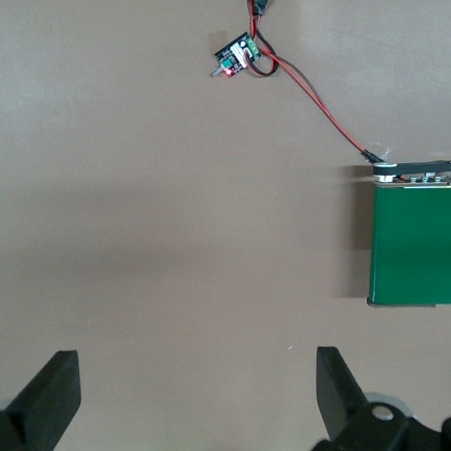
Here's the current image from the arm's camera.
sideways alignment to the small circuit board located at (x=241, y=51)	Right 0.029 m.
the small circuit board located at (x=241, y=51) distance along gripper axis	0.359 m.
hand-cam up/down offset from the gripper axis to the small circuit board located at (x=241, y=51)	Up 0.225 m.
